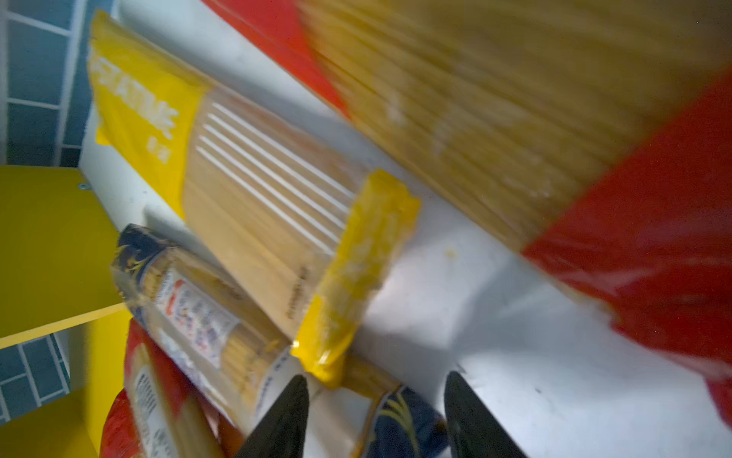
Operator: camera to the dark-blue pack at (404, 430) distance pls
I need it in cm.
Robot: 9.4 cm
Operator: how far away is point (211, 435) from the camera in this shot
I need it in cm.
Robot: 17.2 cm
Operator: Work out how far point (424, 423) is from the camera's viewpoint. I need it in cm.
Robot: 9.7 cm
Operator: How far back from the lens is point (535, 299) (cm)?
Robot: 9.3 cm
Operator: Depth of point (671, 365) from the viewer (cm)?
Robot: 7.8 cm
Operator: Which is further into the scene, point (256, 200) or point (152, 125)?
Robot: Point (152, 125)
Operator: please estimate depth for point (238, 244)
I need it in cm.
Robot: 12.2 cm
Operator: Taking depth into account, what's the distance between point (424, 423) and the dark-blue pack at (404, 430) (cm)?
Robot: 0.8 cm
